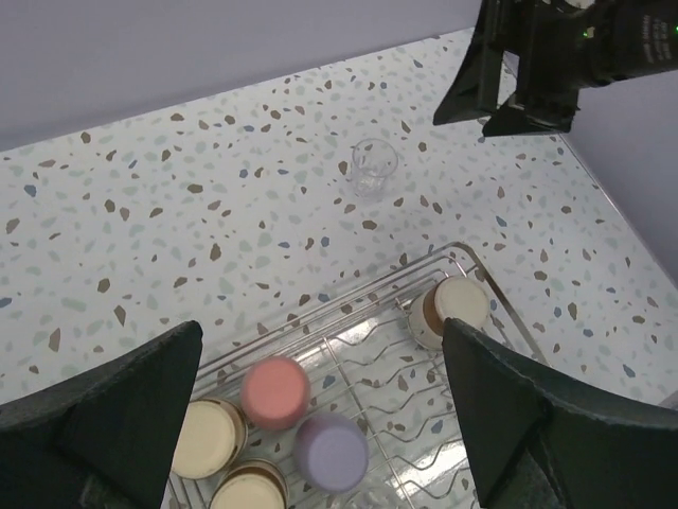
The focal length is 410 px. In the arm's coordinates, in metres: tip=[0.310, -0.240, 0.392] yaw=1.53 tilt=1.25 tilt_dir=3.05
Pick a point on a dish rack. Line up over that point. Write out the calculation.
Dish rack: pixel (368, 370)
Where the gripper would land: (296, 391)
Error right in the picture ≈ 0.094 m
Error up in the picture ≈ 0.039 m
Picture right, in the arm's axes = (cos(yaw), sin(yaw)) = (cos(1.53), sin(1.53)) = (0.041, 0.999)
Picture up, in the arm's axes = (-sin(yaw), cos(yaw)) = (-0.999, 0.041)
Move = error right × picture right + error up × picture up = 0.094 × (0.041, 0.999) + 0.039 × (-0.999, 0.041) = (-0.035, 0.096) m
Goal = tip + move = (0.310, -0.240) + (-0.035, 0.096) = (0.275, -0.144) m
Length of the move = √((-0.035)² + 0.096²) = 0.102 m
Lined up to begin with (within 0.02 m)? 0.102 ≥ 0.02, so no
